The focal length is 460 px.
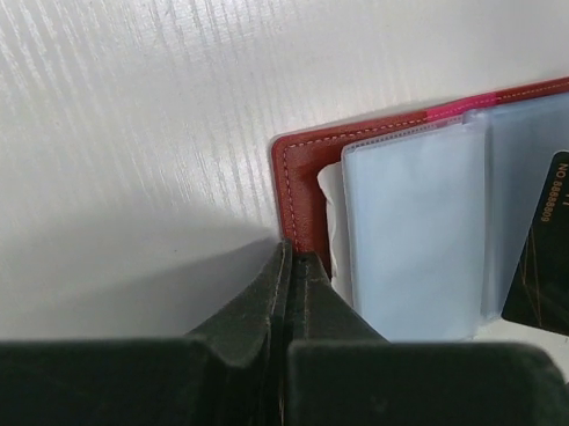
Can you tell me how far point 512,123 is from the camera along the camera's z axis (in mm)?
171

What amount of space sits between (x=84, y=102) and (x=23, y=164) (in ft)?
0.07

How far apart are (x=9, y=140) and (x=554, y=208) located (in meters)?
0.18

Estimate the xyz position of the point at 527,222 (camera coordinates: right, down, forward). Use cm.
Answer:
(10.4, 0.4, 18.6)

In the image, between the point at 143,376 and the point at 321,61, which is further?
the point at 321,61

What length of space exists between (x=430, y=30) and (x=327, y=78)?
1.79 inches

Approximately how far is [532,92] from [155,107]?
0.15 m

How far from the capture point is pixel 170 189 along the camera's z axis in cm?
13.0

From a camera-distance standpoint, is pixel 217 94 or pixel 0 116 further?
pixel 217 94

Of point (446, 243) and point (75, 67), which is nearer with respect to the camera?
point (75, 67)

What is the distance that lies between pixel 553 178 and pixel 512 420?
163 mm

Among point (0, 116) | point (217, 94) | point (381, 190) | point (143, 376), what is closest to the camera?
point (143, 376)

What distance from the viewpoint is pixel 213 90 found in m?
0.13

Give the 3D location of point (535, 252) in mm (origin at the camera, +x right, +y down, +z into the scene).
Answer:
(100, 16, 173)

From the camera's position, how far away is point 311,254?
0.14 meters

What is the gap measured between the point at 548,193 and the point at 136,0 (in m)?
0.15

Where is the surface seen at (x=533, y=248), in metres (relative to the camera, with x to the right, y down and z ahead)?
(0.099, 0.014, 0.173)

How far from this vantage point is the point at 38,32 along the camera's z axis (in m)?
0.11

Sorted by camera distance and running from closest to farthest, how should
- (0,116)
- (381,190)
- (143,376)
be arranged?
1. (143,376)
2. (0,116)
3. (381,190)

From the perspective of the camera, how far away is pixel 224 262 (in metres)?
0.14

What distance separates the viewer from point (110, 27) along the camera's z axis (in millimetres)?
113

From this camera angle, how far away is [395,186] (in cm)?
15.1

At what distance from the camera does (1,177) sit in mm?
112
